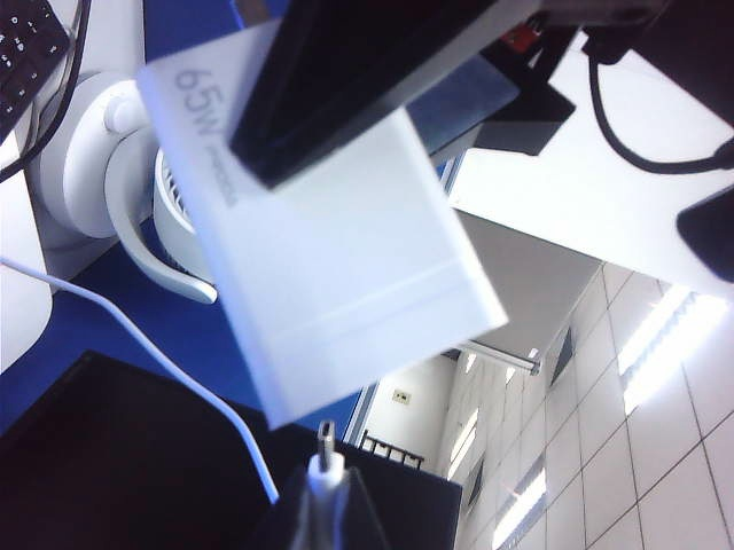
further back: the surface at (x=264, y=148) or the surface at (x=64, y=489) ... surface at (x=64, y=489)
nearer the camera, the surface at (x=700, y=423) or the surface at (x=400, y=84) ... surface at (x=400, y=84)
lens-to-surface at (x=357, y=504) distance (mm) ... 85
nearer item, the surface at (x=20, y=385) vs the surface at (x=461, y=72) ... surface at (x=461, y=72)
